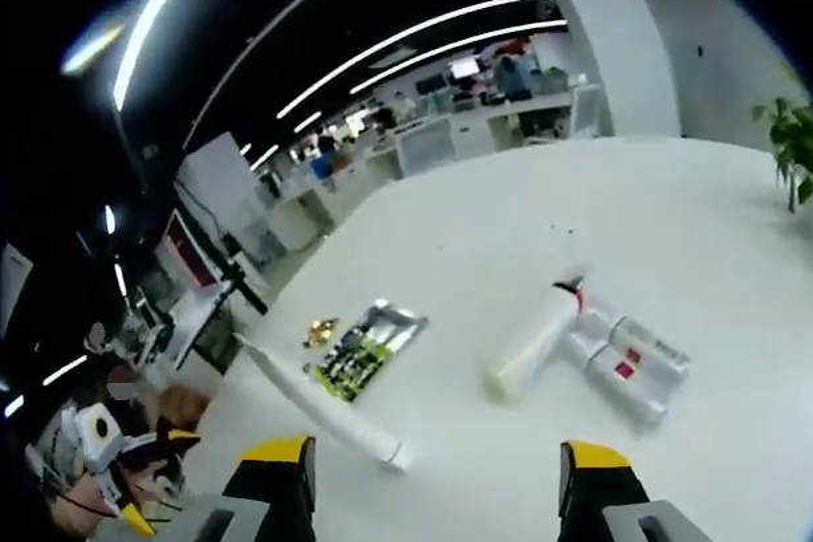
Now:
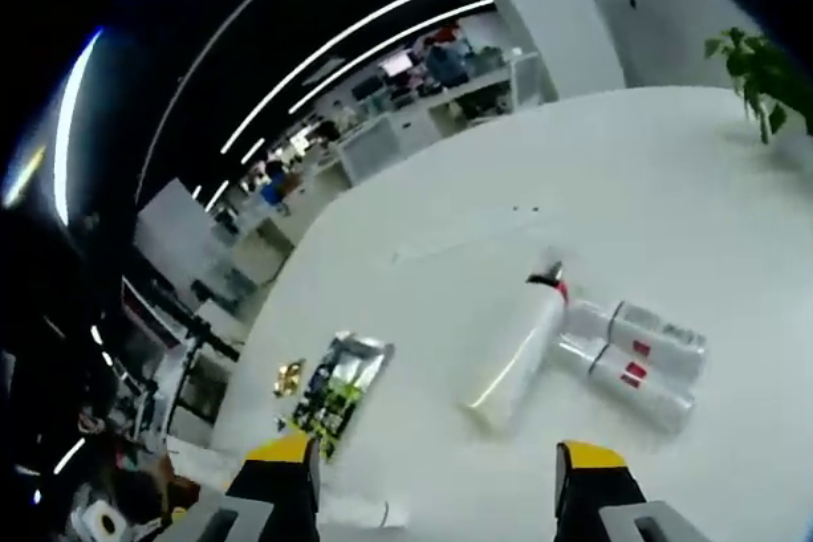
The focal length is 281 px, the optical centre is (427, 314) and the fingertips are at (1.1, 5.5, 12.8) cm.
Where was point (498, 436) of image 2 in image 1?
[509, 403]
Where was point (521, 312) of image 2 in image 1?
[543, 309]
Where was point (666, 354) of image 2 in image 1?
[652, 363]
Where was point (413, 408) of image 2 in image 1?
[437, 371]
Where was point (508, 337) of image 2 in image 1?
[529, 326]
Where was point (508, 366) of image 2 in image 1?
[525, 345]
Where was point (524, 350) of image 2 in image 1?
[540, 336]
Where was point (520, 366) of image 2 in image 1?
[535, 347]
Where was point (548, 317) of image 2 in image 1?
[564, 317]
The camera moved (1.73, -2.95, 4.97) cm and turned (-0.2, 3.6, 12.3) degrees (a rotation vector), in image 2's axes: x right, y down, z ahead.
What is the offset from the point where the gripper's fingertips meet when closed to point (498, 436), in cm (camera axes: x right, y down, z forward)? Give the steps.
Match in image 1: (509, 403)
Lens distortion: too large to triangulate
Depth by eye ≈ 20.2 cm
Right of the camera ≈ 5.6 cm
Down from the camera ≈ 9.7 cm
Offset = (right, down, depth) - fingertips = (5.6, 9.7, 20.2) - (1.1, 5.5, 12.8) = (4.5, 4.2, 7.4) cm
Would the fingertips close on that exact spot? no
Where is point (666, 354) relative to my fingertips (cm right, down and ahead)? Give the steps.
Match in image 1: (652, 363)
Lens distortion: too large to triangulate
Depth by eye ≈ 13.9 cm
Right of the camera ≈ 16.3 cm
Down from the camera ≈ 2.7 cm
Offset = (right, down, depth) - fingertips = (16.3, 2.7, 13.9) - (1.1, 5.5, 12.8) = (15.2, -2.8, 1.1) cm
Would the fingertips close on that exact spot? no
